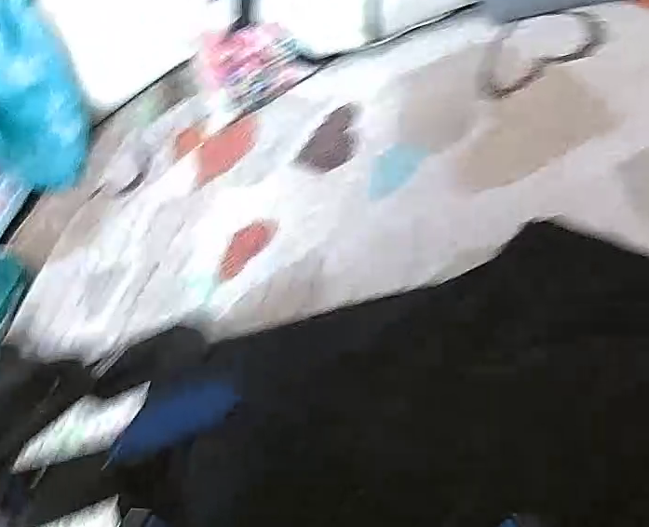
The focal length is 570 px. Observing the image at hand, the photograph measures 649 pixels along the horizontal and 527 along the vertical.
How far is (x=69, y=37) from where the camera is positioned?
0.727 metres

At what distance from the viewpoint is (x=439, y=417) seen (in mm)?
247

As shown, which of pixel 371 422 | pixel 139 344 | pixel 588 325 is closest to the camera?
pixel 139 344

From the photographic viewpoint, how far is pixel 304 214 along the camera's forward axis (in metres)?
0.467

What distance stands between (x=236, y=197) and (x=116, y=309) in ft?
0.545

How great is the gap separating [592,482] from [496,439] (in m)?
0.047

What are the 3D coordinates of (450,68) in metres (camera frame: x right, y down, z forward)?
(0.105, -0.170, 0.464)

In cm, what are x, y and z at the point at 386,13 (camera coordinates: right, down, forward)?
(5.7, -24.0, 50.8)

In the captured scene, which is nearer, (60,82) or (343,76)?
(343,76)

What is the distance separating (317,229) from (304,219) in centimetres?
2.4

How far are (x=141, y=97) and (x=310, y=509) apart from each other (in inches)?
29.19

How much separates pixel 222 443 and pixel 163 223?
349mm

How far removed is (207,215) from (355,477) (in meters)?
0.376

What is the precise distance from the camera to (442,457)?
0.234 metres

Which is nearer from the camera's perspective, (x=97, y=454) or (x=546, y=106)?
(x=97, y=454)

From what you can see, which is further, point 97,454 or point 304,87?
point 304,87

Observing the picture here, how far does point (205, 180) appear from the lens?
2.025 ft

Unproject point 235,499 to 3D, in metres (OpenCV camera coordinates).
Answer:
(-0.050, 0.129, 0.294)

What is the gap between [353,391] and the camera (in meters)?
0.287

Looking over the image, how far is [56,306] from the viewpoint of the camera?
0.602m

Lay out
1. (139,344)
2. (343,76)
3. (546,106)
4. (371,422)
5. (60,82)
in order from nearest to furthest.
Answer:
(139,344)
(371,422)
(546,106)
(343,76)
(60,82)

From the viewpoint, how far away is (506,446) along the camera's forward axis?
0.219 meters

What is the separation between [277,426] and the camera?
0.306 m
